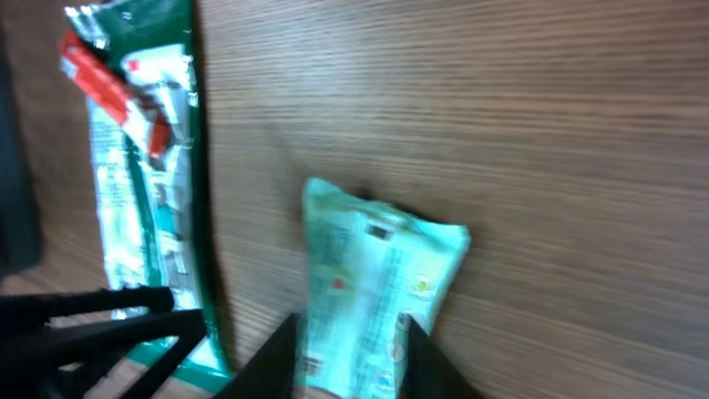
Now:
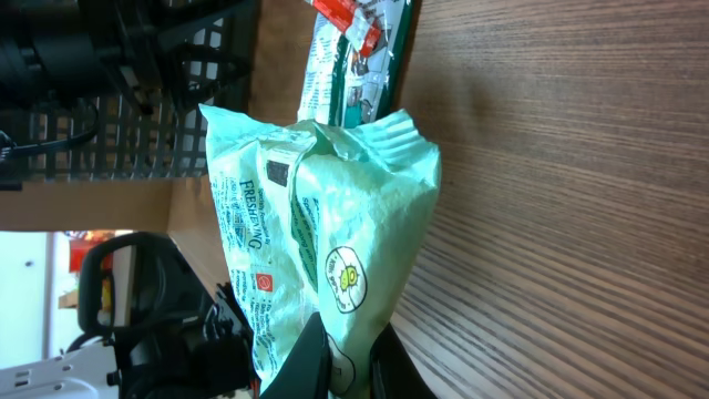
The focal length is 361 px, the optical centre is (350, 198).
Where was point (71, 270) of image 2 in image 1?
out of view
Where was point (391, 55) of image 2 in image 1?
[189, 154]
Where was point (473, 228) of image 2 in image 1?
hidden
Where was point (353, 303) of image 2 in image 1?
moved
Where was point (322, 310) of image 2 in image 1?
moved
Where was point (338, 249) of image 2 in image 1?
moved
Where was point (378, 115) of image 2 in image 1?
[193, 222]
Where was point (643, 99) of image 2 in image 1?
[440, 214]
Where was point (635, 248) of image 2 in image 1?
[463, 353]
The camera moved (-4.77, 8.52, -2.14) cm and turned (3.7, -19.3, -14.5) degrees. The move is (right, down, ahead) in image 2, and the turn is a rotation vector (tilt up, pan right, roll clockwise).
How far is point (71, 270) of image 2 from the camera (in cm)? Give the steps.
In image 1: out of view, so can't triangulate
Depth ≈ 201.5 cm
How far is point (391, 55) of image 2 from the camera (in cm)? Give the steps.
In image 1: (189, 154)
Lens distortion: small
Without the rotation = (189, 154) rotated by (-3.7, 19.3, 14.5) degrees = (331, 159)
Parallax in y = 159 − 55 = 104 px
Pixels from centre = 159 − 198 = -39 px
Depth = (focal length × move down − pixels from centre × move ahead) ÷ parallax = (361 × 8.52 − (-39) × (-2.14)) ÷ 104 = (3075.72 − 83.46) ÷ 104 = 2992.26 ÷ 104 = 28.8 cm
